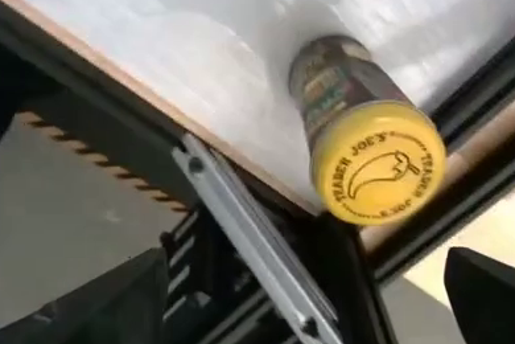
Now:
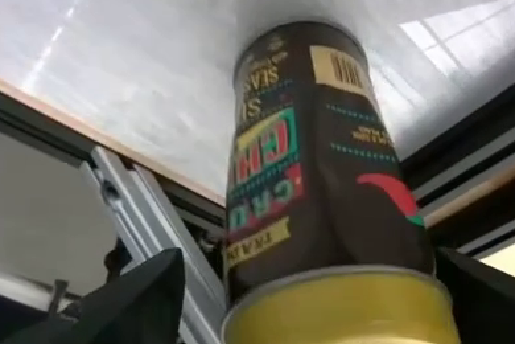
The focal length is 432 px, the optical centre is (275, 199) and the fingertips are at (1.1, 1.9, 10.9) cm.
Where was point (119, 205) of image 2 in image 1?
[202, 176]
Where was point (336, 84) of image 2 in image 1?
[359, 57]
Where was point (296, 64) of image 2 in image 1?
[334, 51]
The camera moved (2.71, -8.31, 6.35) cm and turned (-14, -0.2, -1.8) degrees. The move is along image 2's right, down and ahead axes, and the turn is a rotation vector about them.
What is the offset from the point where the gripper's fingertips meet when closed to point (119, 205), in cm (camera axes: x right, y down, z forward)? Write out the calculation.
Same point in image 1: (202, 176)
Lens distortion: small
With the camera's turn undone = (202, 176) rotated by (14, 0.2, 1.8) degrees = (203, 64)
Parallax in y = 64 - 205 = -141 px
Pixels from centre = 64 - 199 = -135 px
Depth = (focal length × move down - pixels from centre × move ahead) / parallax = (432 × (-8.31) - (-135) × 6.35) / (-141) = (-3589.92 - (-857.25)) / (-141) = -2732.67 / (-141) = 19.4 cm
Right of the camera = (x - centre x) × depth / focal length = (119 - 275) × 19.4 / 432 = -7.0 cm
Down from the camera = (y - centre y) × depth / focal length = (205 - 199) × 19.4 / 432 = 0.3 cm
From the fingertips = (right, down, depth) - fingertips = (-7.0, 0.3, 19.4) - (1.1, 1.9, 10.9) = (-8.1, -1.6, 8.5) cm
Between the fingers? no
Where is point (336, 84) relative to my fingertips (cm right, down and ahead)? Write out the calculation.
Same point in image 1: (359, 57)
Lens distortion: small
With the camera's turn undone = (359, 57) rotated by (14, 0.2, 1.8) degrees = (378, -70)
Parallax in y = -70 - 84 = -154 px
Pixels from centre = -70 - 199 = -269 px
Depth = (focal length × move down - pixels from centre × move ahead) / parallax = (432 × (-8.31) - (-269) × 6.35) / (-154) = (-3589.92 - (-1708.15)) / (-154) = -1881.77 / (-154) = 12.2 cm
Right of the camera = (x - centre x) × depth / focal length = (336 - 275) × 12.2 / 432 = 1.7 cm
Down from the camera = (y - centre y) × depth / focal length = (84 - 199) × 12.2 / 432 = -3.2 cm
From the fingertips = (right, down, depth) - fingertips = (1.7, -3.2, 12.2) - (1.1, 1.9, 10.9) = (0.6, -5.1, 1.3) cm
Between the fingers? no
